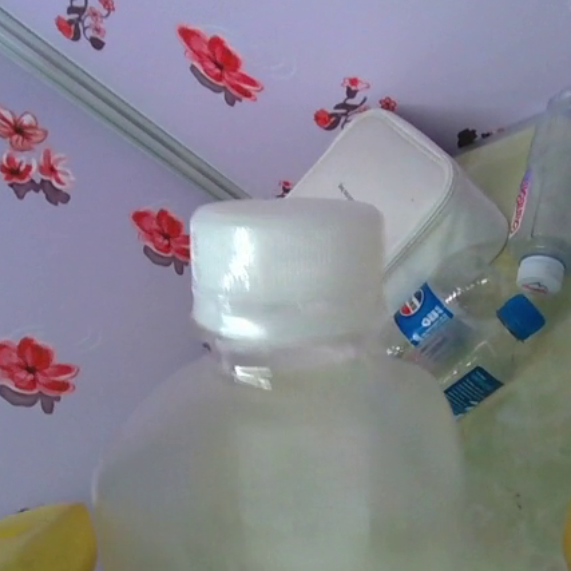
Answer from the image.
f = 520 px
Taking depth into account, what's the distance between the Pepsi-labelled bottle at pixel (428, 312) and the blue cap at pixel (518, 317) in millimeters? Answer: I'd say 73 mm.
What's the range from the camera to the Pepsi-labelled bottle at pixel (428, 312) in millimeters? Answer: Close to 424 mm.
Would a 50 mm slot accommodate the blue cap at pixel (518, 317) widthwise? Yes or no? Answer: Yes.
